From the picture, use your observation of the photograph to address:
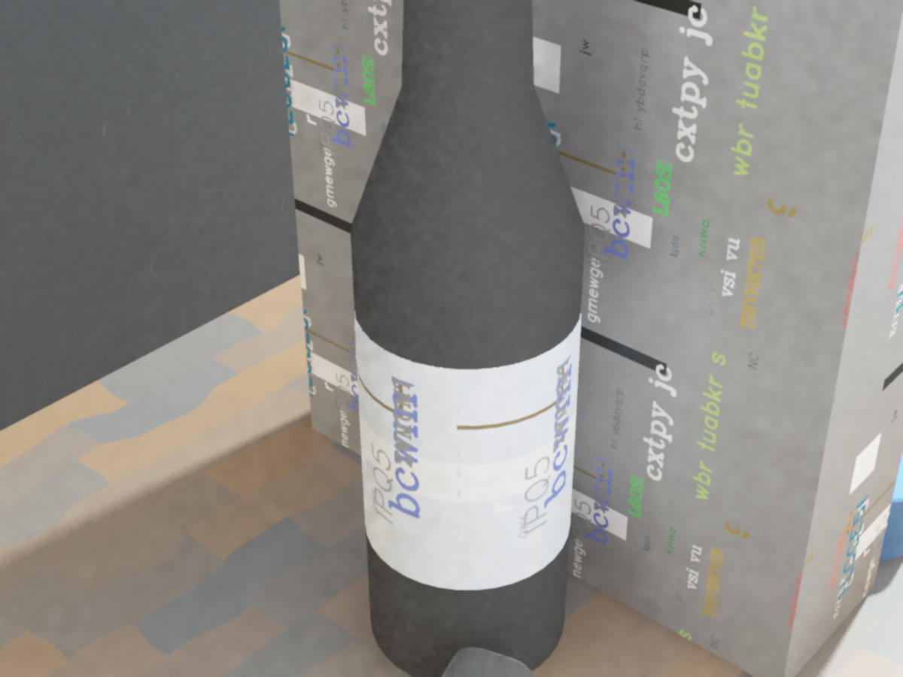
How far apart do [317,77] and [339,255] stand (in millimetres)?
61

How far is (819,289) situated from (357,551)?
0.190 m

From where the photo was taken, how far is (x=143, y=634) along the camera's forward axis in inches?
17.41

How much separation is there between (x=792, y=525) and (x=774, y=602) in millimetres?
30

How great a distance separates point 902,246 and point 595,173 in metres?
0.080

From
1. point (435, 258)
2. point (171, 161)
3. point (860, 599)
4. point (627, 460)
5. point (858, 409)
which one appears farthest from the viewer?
point (171, 161)

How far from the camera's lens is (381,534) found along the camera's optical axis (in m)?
0.406

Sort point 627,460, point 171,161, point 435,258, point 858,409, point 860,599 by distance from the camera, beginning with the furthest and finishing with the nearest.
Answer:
1. point 171,161
2. point 860,599
3. point 627,460
4. point 858,409
5. point 435,258

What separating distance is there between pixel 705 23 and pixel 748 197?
1.71 inches

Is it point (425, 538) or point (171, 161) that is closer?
point (425, 538)

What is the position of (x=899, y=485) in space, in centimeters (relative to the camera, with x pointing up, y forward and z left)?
(-4.7, 45.8, -14.2)

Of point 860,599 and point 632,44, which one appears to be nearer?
point 632,44

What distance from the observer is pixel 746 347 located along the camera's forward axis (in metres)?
0.372

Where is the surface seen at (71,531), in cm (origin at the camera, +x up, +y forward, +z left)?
(-6.4, 48.1, 12.7)

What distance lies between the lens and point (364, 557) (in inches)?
18.50

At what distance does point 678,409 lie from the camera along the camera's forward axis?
398 millimetres

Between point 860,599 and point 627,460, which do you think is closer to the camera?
point 627,460

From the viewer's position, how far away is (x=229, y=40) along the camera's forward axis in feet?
1.755

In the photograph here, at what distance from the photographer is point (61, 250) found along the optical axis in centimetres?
51.5

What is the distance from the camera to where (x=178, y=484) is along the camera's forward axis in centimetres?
50.1

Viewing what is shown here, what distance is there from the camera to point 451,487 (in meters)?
0.380

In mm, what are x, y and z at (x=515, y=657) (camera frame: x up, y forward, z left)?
(-93, 421, -19)

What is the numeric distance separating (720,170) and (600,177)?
38mm
